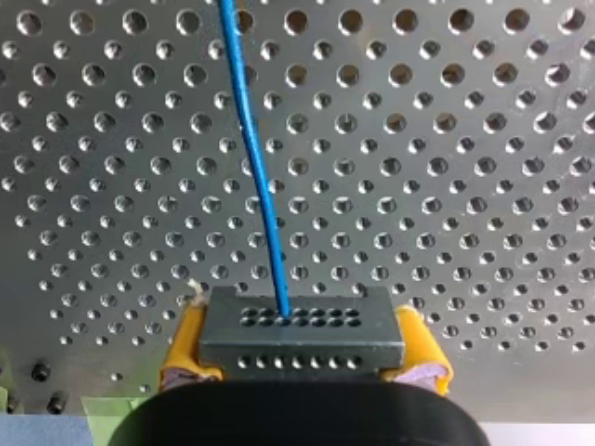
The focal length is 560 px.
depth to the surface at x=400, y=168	9.6 in
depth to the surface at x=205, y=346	4.3 in
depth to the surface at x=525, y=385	12.7 in
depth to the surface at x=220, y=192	9.9 in
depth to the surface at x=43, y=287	11.4 in
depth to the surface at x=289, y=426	3.0 in
